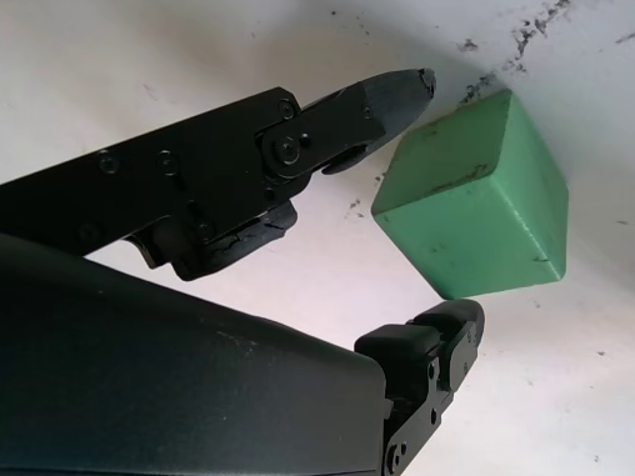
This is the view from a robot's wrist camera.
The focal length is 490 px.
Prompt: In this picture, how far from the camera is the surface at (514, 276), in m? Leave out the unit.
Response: 0.160

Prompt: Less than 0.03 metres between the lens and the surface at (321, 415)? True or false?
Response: False.

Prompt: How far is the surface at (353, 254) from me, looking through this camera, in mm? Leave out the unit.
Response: 264

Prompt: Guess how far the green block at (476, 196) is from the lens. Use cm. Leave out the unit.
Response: 14.3

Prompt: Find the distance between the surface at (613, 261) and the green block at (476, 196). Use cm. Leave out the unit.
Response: 9.9

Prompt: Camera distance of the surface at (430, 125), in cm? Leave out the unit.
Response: 18.8

